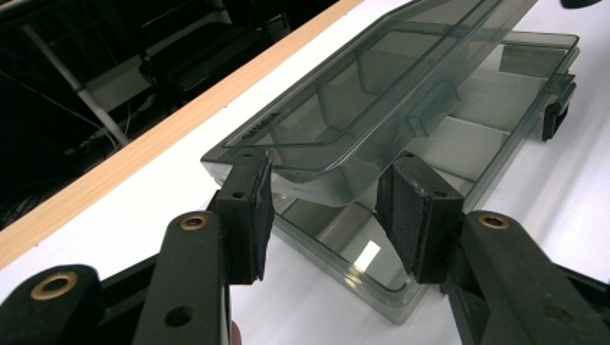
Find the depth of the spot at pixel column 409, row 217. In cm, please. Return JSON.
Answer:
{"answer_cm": 8.4}
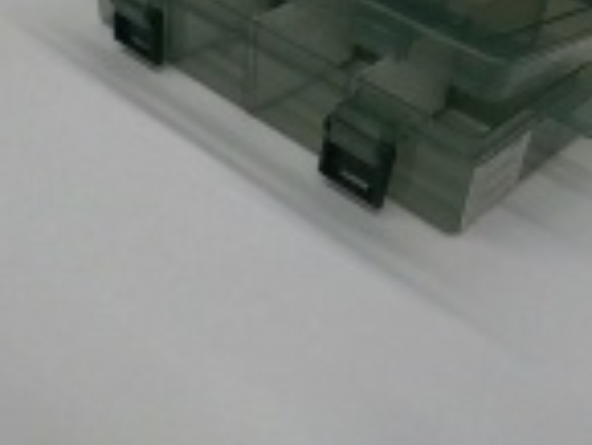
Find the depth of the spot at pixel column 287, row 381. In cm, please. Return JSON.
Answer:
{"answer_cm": 24.8}
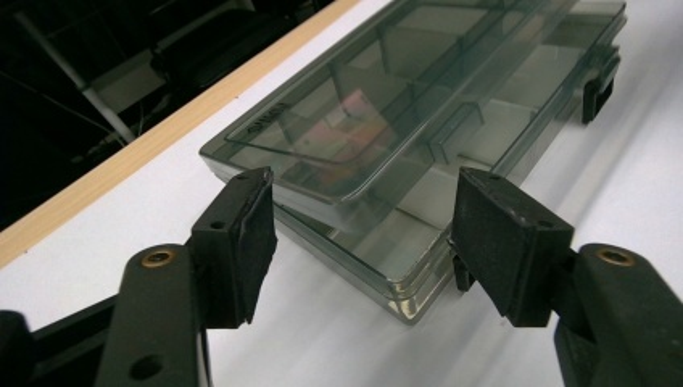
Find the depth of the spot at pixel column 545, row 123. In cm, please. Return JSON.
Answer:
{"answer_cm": 15.1}
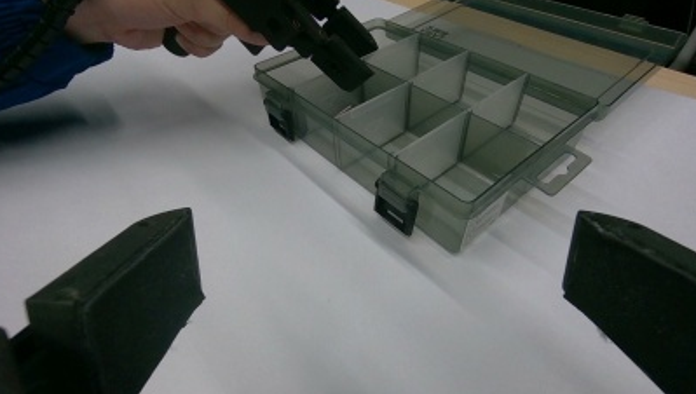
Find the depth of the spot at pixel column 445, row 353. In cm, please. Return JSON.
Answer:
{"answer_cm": 16.7}
